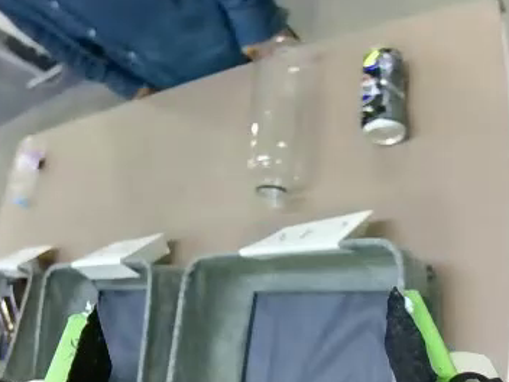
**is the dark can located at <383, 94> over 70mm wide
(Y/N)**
N

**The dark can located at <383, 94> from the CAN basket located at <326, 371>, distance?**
330mm

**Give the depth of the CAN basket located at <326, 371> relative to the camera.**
572mm

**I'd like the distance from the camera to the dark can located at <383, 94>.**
603mm

